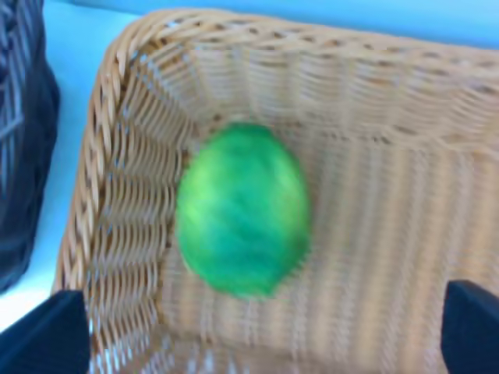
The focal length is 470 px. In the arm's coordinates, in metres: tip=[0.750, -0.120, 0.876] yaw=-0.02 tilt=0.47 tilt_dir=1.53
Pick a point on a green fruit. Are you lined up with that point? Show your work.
Green fruit: at (243, 209)
Going straight down, the gripper lands at: (257, 276)
Error right in the image ≈ -0.006 m
Error up in the image ≈ 0.029 m
Image right, in the arm's axes = (cos(yaw), sin(yaw)) = (cos(-0.02), sin(-0.02)) = (1.000, -0.020)
Image up, in the arm's axes = (-sin(yaw), cos(yaw)) = (0.020, 1.000)
Move = error right × image right + error up × image up = -0.006 × (1.000, -0.020) + 0.029 × (0.020, 1.000) = (-0.005, 0.029) m
Goal = tip + move = (0.750, -0.120) + (-0.005, 0.029) = (0.745, -0.091) m
Distance to move = √((-0.005)² + 0.029²) = 0.029 m
Lined up (within 0.02 m)? 0.029 ≥ 0.02, so no
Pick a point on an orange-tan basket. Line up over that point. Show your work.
Orange-tan basket: at (387, 118)
Going straight down, the gripper lands at: (257, 276)
Error right in the image ≈ 0.068 m
Error up in the image ≈ 0.075 m
Image right, in the arm's axes = (cos(yaw), sin(yaw)) = (cos(-0.02), sin(-0.02)) = (1.000, -0.020)
Image up, in the arm's axes = (-sin(yaw), cos(yaw)) = (0.020, 1.000)
Move = error right × image right + error up × image up = 0.068 × (1.000, -0.020) + 0.075 × (0.020, 1.000) = (0.070, 0.074) m
Goal = tip + move = (0.750, -0.120) + (0.070, 0.074) = (0.820, -0.046) m
Distance to move = √(0.070² + 0.074²) = 0.102 m
Already lined up (within 0.02 m)? 0.102 ≥ 0.02, so no
